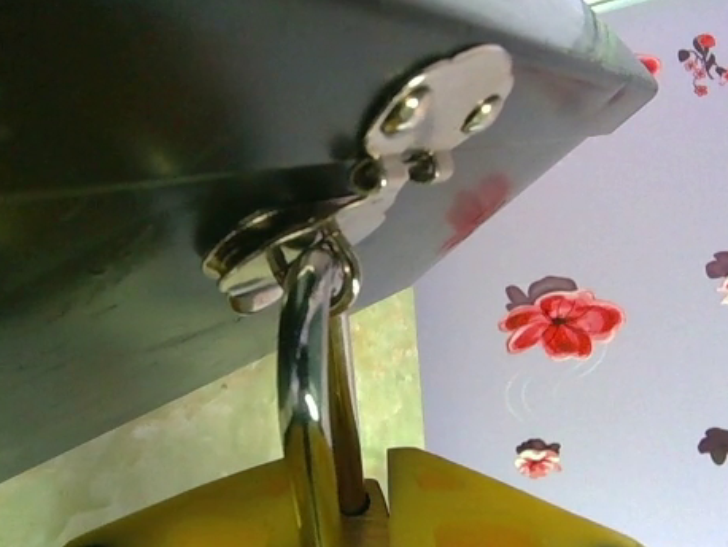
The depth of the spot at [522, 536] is 7.0 centimetres.
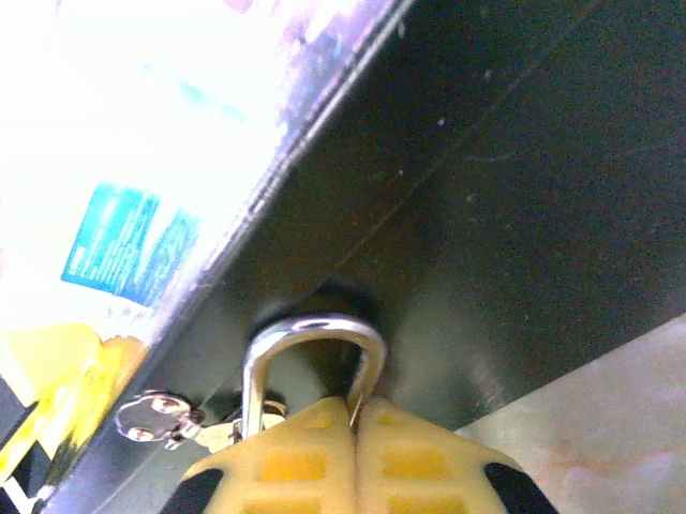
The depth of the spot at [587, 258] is 7.0 centimetres.
